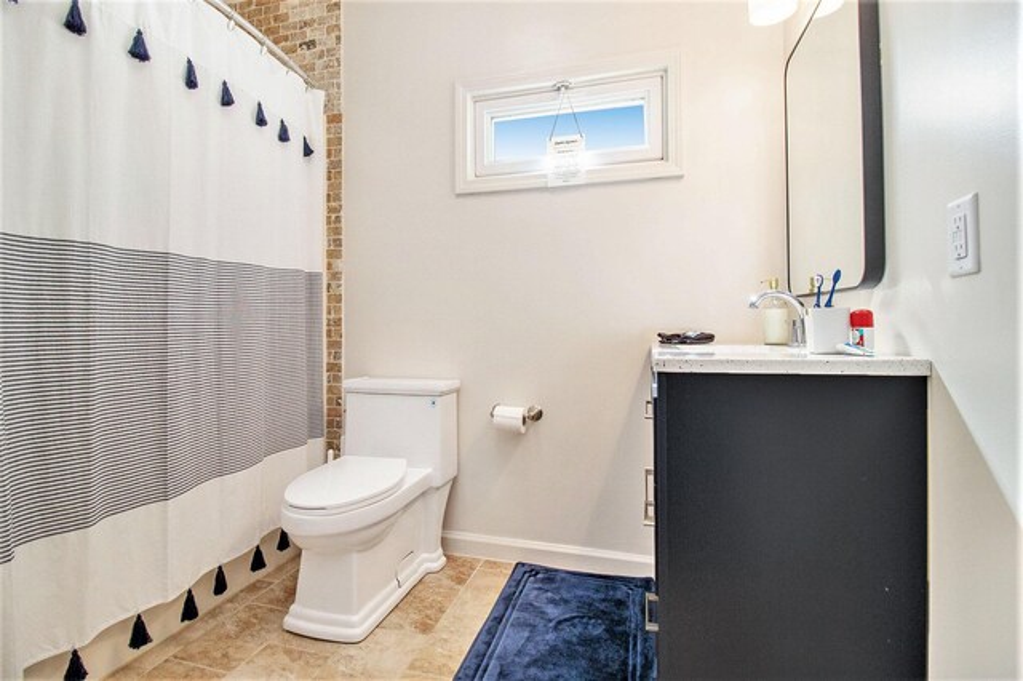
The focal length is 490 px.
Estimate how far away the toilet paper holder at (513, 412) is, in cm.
210.0
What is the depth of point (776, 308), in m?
1.72
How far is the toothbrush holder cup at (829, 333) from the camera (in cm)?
118.5
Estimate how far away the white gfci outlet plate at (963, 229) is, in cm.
82.8
